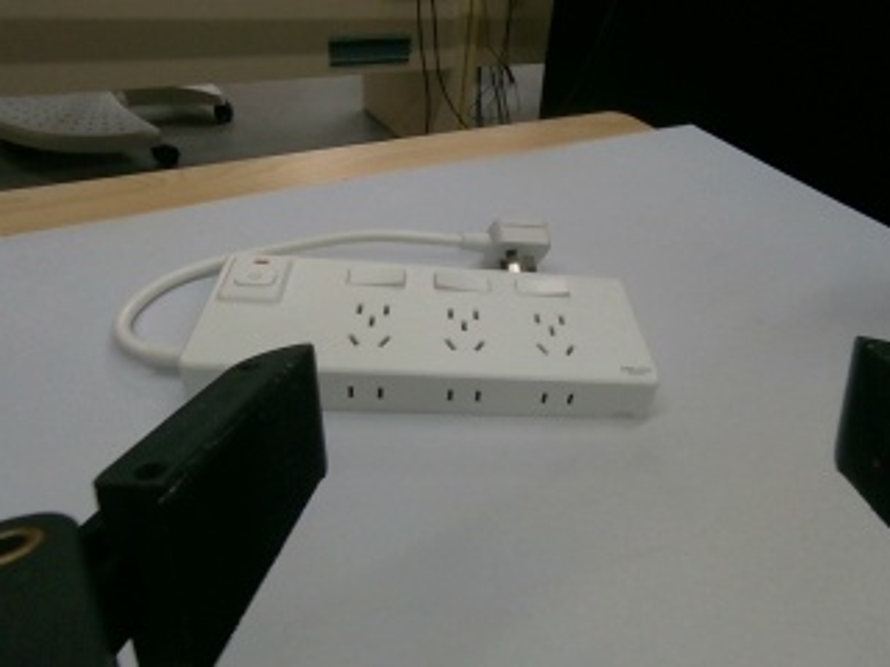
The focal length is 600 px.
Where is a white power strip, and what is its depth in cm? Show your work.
Pixel: (438, 340)
Edges: (198, 325), (650, 356)
Size in the image = √((650 − 198)² + (356 − 325)²) = 453 px
Physical size ≈ 21.1 cm
Depth = focal length × physical size / size in the image = 600 × 21.1 / 453 = 27.9 cm
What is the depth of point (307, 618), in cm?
20.0
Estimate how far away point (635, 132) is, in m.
0.675
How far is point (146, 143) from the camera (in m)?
1.626
